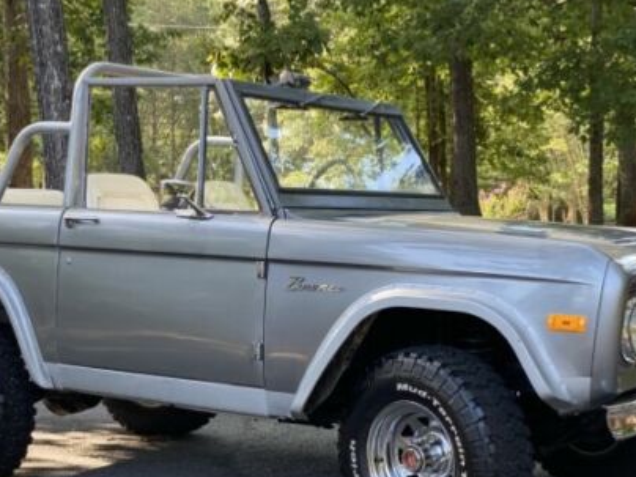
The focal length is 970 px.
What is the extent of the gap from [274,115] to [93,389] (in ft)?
5.15

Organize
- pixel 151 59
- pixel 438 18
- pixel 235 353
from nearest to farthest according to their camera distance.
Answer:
pixel 235 353, pixel 438 18, pixel 151 59

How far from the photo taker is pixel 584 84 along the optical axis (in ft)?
54.5

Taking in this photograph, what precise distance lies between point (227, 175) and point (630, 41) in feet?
40.7

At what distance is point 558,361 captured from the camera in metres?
3.52

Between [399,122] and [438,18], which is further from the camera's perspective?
[438,18]

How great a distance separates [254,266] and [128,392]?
3.01 feet

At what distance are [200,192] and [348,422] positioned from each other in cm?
123

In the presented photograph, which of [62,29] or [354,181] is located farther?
[62,29]

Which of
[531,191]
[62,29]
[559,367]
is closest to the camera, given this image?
[559,367]

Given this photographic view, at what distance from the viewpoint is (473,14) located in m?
16.3

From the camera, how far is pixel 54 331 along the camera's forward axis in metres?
4.63

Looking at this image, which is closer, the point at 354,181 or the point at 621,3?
the point at 354,181

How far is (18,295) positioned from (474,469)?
2.40 m

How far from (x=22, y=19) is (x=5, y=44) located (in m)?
0.69

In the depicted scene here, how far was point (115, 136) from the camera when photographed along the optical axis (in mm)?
4944

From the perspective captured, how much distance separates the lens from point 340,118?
5128 mm

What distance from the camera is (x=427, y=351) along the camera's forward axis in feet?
12.9

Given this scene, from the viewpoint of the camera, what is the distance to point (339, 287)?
3960 millimetres

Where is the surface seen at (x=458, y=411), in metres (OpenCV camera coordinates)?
(0.54, 0.66, 3.69)

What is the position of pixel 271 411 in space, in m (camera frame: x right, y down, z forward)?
(-0.20, 0.74, 4.12)

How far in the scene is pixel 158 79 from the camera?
477 centimetres

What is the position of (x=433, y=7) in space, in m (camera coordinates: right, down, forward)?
(2.06, -4.11, 17.58)
